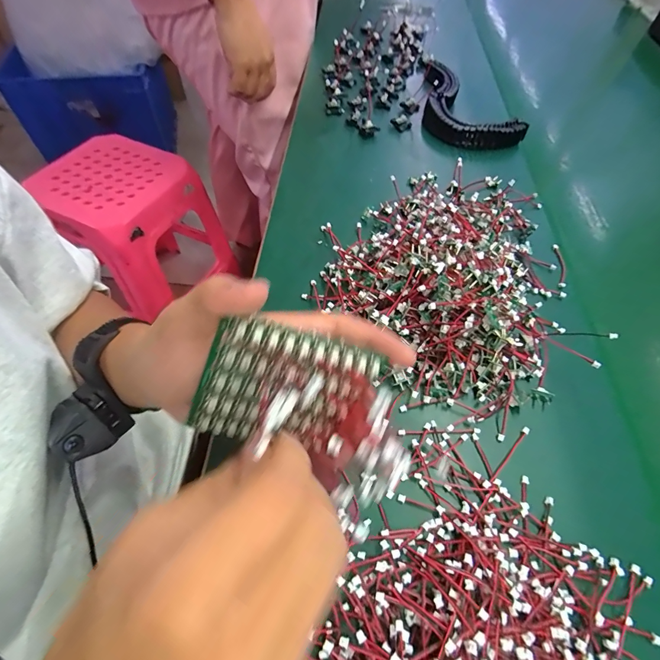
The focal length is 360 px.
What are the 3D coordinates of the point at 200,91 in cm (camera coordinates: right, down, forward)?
(-24.6, -45.3, 68.4)

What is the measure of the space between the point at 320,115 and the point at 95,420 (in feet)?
1.561

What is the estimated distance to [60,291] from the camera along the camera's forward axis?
0.274 meters

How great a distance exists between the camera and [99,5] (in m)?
1.164

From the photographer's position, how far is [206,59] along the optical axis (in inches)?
24.36

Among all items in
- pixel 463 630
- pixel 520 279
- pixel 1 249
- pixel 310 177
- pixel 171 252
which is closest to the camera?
pixel 463 630

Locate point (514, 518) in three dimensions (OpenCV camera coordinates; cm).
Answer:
(11.6, 11.8, 22.5)

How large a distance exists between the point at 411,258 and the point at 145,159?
841 millimetres

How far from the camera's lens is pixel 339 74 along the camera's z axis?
0.557 metres

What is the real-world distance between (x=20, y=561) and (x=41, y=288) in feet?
0.604

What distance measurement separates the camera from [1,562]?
226 millimetres

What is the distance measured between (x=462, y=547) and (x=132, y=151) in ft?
3.388

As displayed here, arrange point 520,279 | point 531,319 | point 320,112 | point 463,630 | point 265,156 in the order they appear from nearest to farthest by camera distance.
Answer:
point 463,630 < point 531,319 < point 520,279 < point 320,112 < point 265,156

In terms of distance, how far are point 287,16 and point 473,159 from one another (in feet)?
1.293

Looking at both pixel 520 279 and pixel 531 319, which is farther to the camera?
pixel 520 279

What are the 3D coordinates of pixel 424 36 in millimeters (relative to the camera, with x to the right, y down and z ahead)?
(160, -494, 606)

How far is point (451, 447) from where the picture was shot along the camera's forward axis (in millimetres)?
253

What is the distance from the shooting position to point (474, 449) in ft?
0.829

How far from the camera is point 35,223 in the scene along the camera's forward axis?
25.3cm

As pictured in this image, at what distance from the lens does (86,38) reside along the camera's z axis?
1.206 metres

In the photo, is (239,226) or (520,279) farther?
(239,226)

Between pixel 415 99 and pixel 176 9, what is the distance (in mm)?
388

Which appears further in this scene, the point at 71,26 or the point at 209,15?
the point at 71,26
